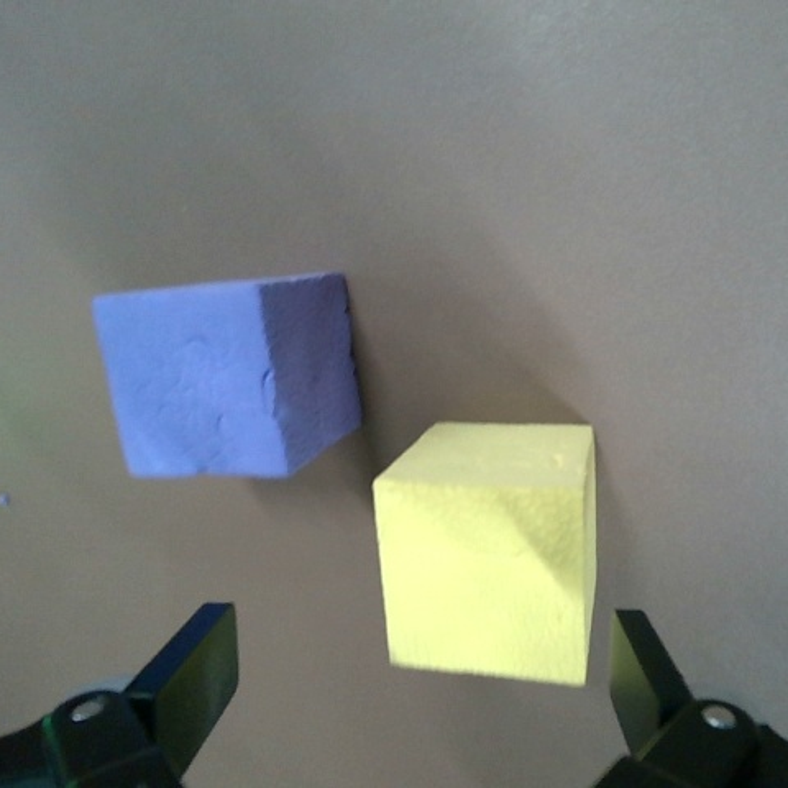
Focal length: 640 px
**Would it be wrong to say the gripper is to the left of the bluish-purple cube located at 232,376 in the wrist camera image?**
yes

**To separate the bluish-purple cube located at 232,376 from the yellow foam cube located at 486,504 by inserting the gripper between them, on which side of the yellow foam cube located at 486,504 does it enter in the image, left or right?**
left

